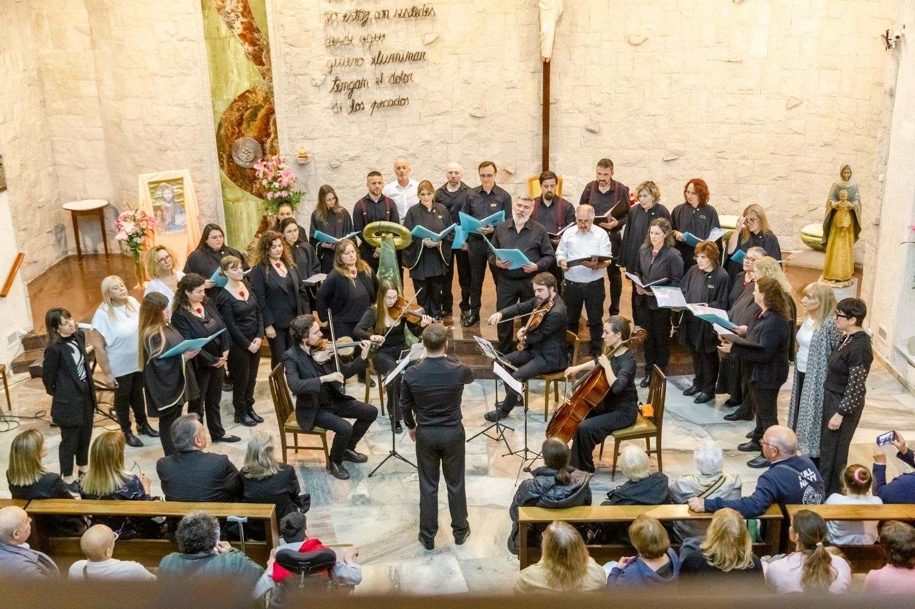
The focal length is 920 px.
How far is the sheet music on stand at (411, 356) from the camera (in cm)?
614.8
